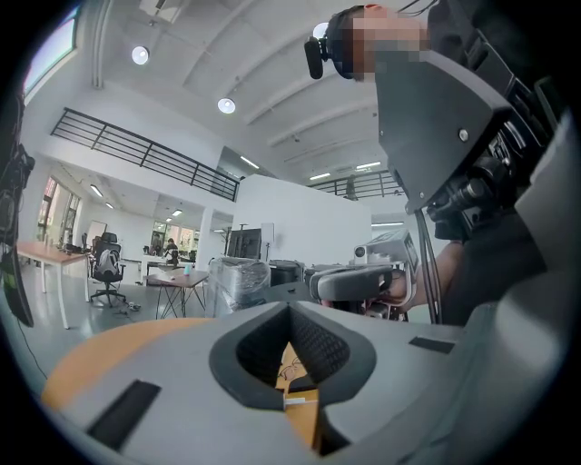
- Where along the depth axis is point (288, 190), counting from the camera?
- 4.30 m
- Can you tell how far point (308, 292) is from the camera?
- 1.58 m
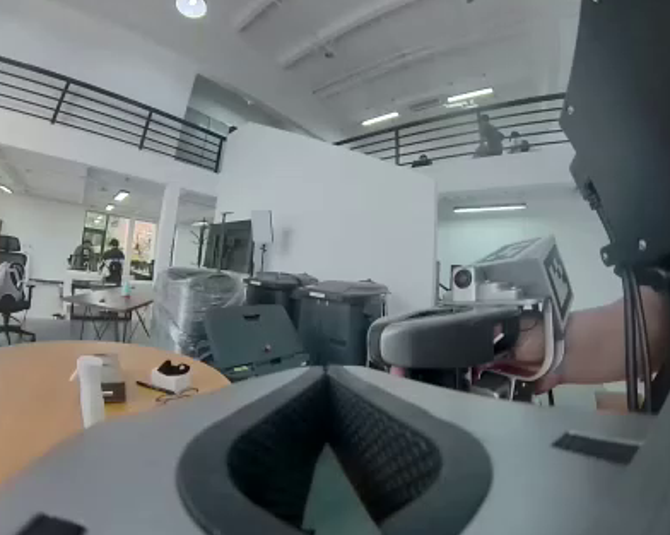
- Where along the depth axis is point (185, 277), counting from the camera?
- 2.14 m
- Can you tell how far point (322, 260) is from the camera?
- 3.87 m
